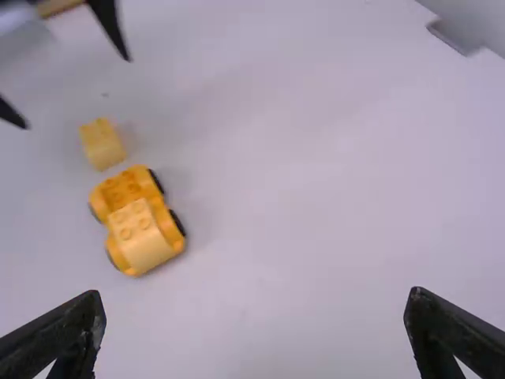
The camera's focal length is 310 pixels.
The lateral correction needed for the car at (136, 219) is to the left.
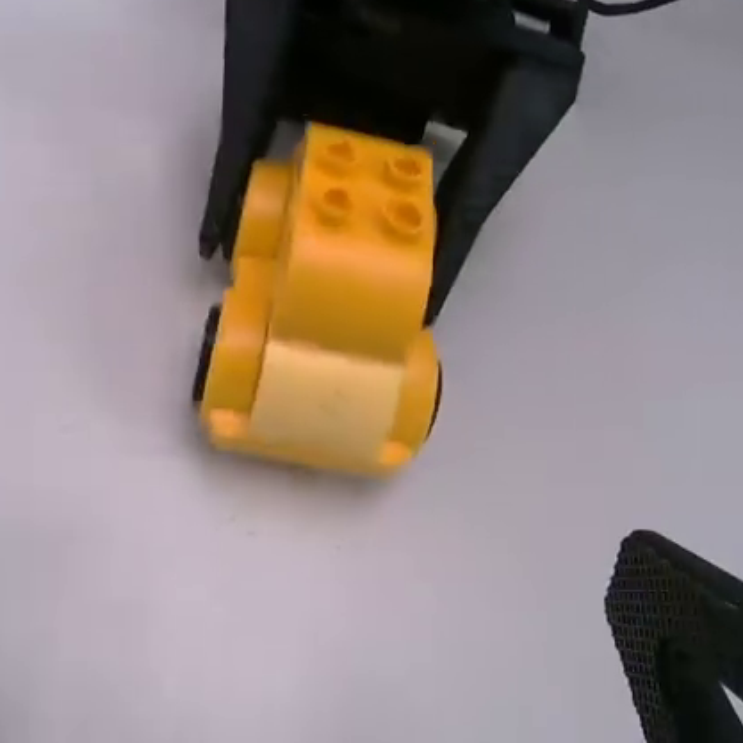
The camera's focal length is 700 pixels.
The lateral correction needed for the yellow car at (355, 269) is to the right.
